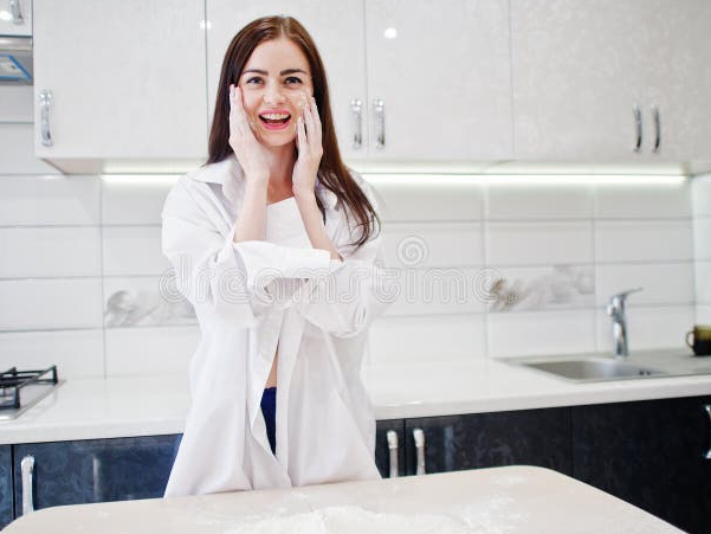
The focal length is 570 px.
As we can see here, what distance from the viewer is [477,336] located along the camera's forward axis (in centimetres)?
211

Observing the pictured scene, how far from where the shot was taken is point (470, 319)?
2103mm

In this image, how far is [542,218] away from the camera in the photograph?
2.16 m

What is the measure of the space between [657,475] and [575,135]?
104 cm

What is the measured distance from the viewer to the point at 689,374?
5.63ft

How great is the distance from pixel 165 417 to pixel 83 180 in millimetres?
938

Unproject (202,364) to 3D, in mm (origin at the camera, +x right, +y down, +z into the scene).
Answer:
(-322, 204, 1180)

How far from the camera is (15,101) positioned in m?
1.81

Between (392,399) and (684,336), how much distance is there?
4.70ft

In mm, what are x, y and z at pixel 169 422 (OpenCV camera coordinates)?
(-445, 370, 1336)

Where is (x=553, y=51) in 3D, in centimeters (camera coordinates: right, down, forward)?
(62, -68, 181)

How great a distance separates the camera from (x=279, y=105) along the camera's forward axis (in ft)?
3.83

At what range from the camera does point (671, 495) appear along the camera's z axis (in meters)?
1.63

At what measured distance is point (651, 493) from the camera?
63.5 inches

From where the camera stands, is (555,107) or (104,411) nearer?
(104,411)

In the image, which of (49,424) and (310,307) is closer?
(310,307)

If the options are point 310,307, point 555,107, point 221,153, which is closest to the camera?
point 310,307

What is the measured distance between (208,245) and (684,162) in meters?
1.69

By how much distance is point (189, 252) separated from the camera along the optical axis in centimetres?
105

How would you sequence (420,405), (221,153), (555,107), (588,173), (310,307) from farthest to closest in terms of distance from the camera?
(588,173) > (555,107) > (420,405) > (221,153) > (310,307)

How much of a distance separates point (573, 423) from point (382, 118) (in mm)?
1016

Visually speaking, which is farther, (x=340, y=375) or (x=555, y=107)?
(x=555, y=107)

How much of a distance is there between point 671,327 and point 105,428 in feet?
6.77
